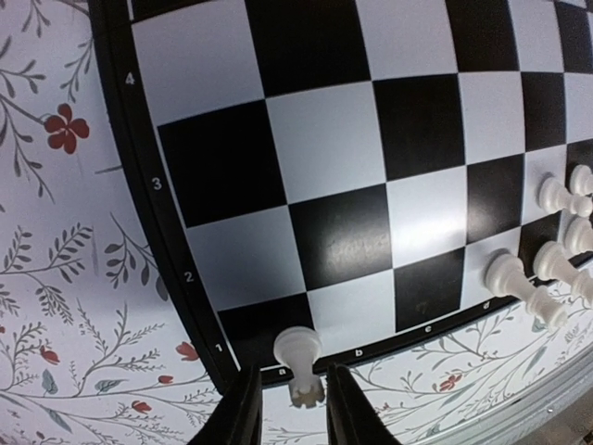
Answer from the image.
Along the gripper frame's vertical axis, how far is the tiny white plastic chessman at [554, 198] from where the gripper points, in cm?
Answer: up 5.1
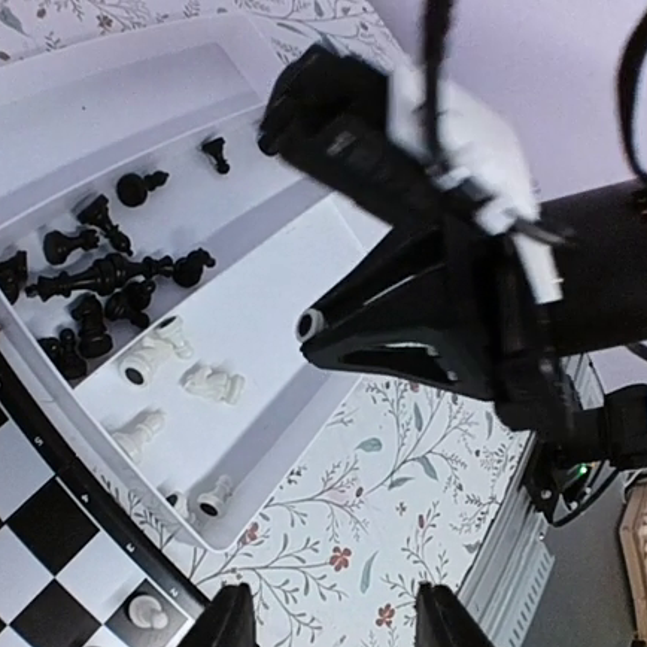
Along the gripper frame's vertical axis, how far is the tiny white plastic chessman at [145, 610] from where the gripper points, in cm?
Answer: down 10.8
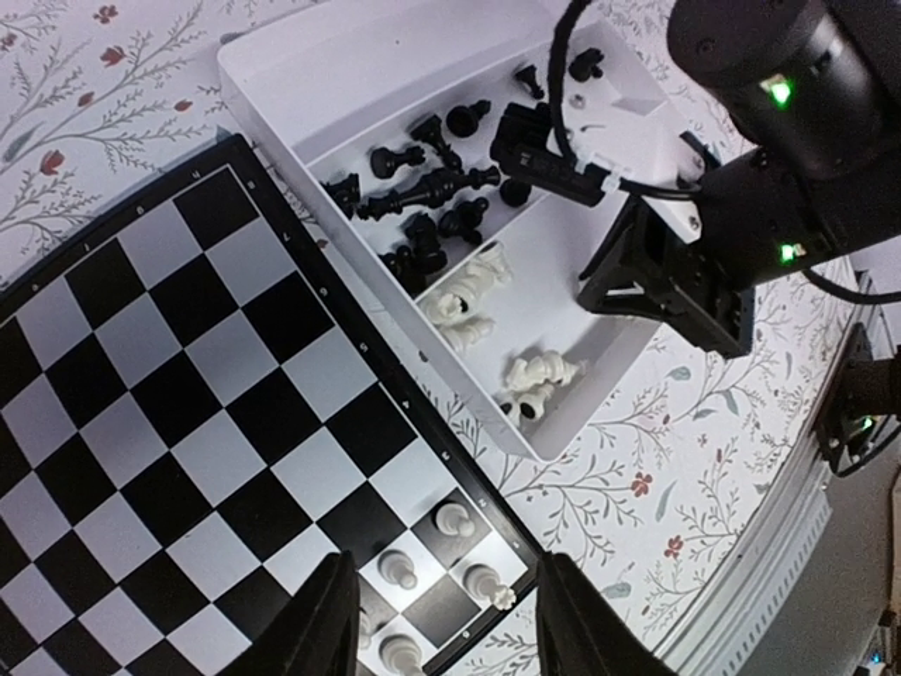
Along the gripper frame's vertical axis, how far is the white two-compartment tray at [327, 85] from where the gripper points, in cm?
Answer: up 10.9
